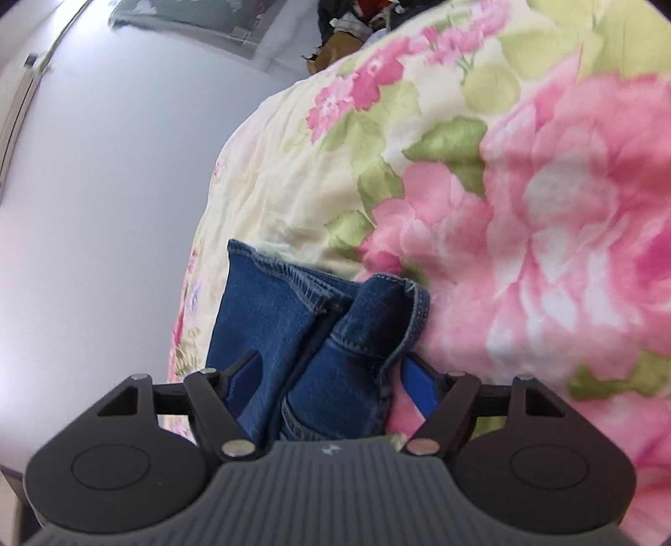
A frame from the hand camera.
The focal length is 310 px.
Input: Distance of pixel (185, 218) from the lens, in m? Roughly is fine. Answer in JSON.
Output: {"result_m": 1.64}
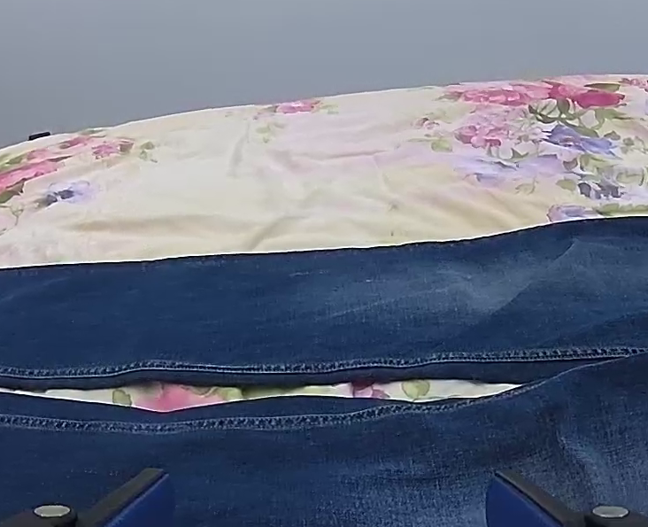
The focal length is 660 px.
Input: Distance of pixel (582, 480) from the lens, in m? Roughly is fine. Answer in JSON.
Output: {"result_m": 0.32}
